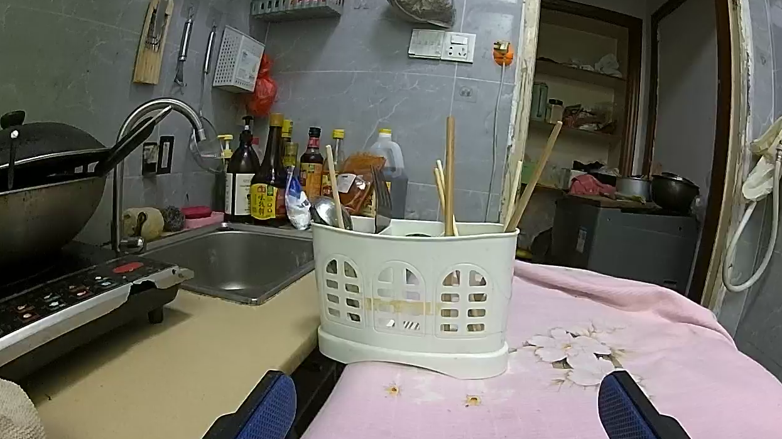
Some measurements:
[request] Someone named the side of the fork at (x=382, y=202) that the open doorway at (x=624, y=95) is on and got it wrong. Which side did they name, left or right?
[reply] left
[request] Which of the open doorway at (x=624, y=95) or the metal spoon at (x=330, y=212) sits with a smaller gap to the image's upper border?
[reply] the open doorway
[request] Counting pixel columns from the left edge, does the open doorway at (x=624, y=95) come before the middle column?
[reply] no
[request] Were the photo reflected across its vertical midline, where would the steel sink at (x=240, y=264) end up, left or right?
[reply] right
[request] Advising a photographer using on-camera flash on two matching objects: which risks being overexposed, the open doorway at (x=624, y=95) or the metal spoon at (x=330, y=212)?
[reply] the metal spoon
